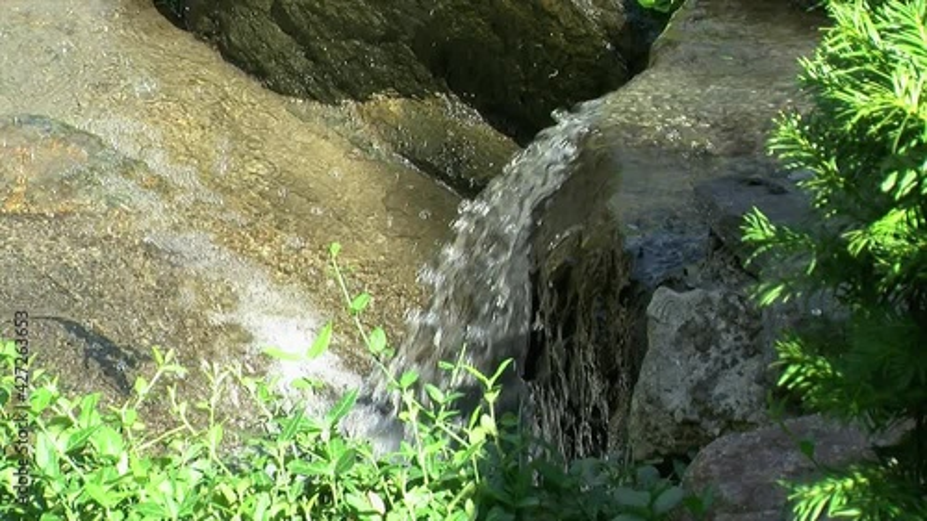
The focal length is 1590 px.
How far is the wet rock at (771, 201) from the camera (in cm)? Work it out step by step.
Edge pixels: (699, 208), (810, 208)
Real span ~ 29.2 cm
Span in pixels = 810 - 699 = 111 px
Depth = focal length * real span / span in pixels = 1590 * 29.2 / 111 = 418.3 cm
